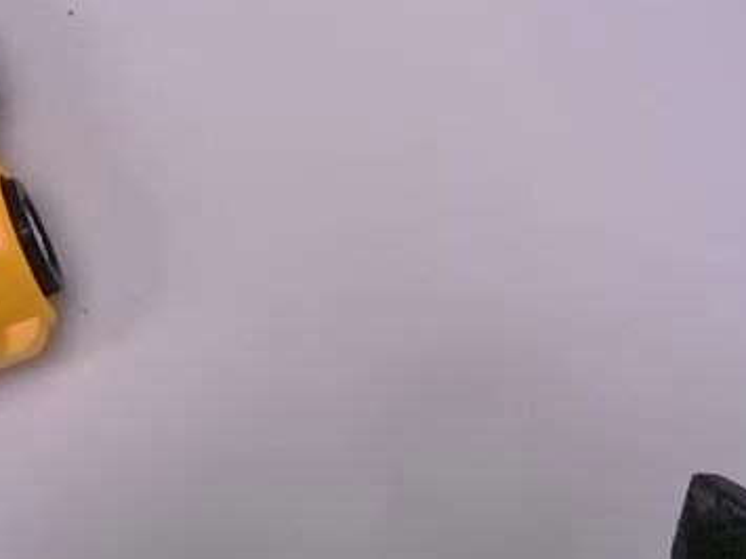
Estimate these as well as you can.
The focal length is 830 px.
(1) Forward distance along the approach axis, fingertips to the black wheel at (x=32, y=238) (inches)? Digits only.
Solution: 2.9
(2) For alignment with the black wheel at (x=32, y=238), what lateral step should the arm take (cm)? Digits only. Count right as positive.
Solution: -4.7
